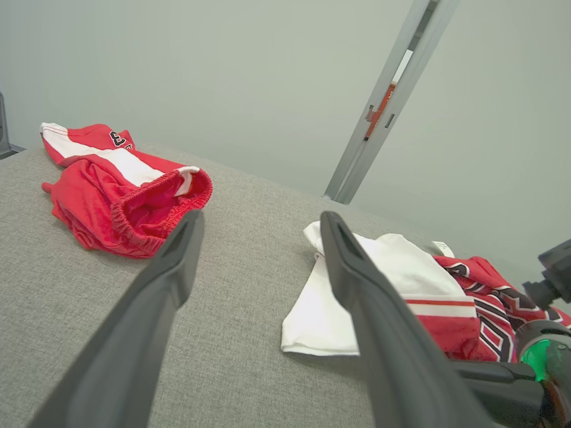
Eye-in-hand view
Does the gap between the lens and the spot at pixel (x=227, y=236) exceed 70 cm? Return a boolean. False
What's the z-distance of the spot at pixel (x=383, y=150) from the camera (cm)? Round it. Roughly 77 cm from the viewpoint.
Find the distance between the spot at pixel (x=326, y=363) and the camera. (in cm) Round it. Estimated at 24 cm.
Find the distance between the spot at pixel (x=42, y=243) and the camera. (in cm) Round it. It's 23 cm away.
